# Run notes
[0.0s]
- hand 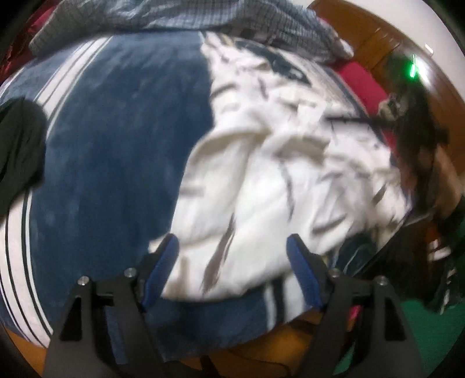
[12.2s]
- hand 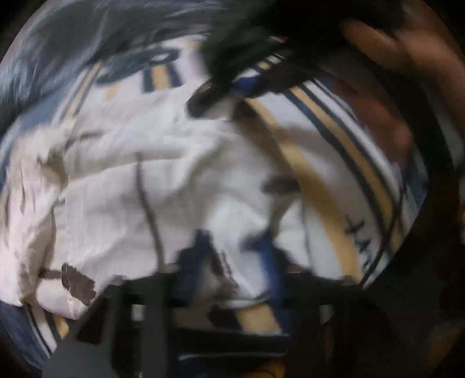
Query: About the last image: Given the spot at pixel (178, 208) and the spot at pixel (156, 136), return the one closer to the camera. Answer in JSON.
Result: {"result": "spot at pixel (178, 208)"}
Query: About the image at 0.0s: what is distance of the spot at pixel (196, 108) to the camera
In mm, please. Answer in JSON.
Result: {"result_mm": 237}
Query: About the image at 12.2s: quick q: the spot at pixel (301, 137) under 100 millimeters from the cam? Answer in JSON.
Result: {"result": false}
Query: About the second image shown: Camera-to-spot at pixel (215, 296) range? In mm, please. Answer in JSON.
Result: {"result_mm": 90}
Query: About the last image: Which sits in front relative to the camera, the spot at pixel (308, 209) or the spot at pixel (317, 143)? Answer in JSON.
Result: {"result": "spot at pixel (308, 209)"}
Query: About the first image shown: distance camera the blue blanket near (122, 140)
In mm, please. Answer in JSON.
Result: {"result_mm": 184}
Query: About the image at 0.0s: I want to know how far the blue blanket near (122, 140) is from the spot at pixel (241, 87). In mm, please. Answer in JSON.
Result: {"result_mm": 206}
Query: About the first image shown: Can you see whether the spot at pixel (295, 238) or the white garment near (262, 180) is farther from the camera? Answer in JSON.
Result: {"result": "white garment near (262, 180)"}
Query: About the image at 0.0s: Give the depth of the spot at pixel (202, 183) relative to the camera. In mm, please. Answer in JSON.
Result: {"result_mm": 173}
